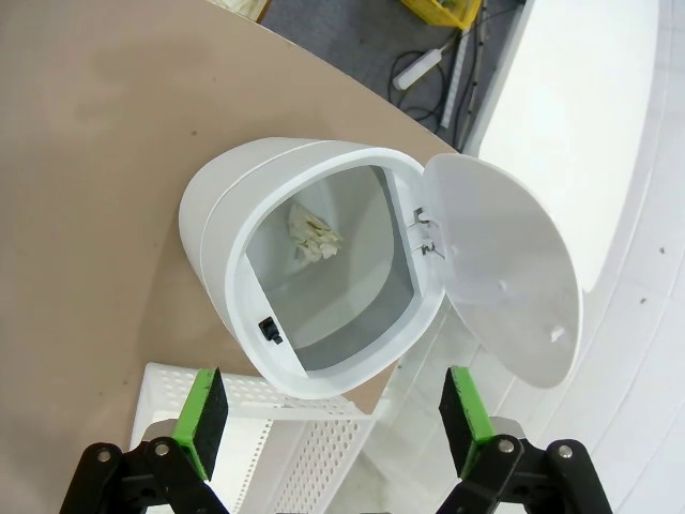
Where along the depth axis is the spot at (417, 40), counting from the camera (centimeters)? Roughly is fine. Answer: 132 cm
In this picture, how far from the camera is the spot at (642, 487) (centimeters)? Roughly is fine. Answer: 78 cm
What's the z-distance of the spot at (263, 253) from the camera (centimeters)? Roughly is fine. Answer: 31 cm
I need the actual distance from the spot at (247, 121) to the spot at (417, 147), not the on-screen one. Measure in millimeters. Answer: 173 mm
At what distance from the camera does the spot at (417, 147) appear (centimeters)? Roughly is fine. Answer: 37 cm
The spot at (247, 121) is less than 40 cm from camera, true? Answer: Yes
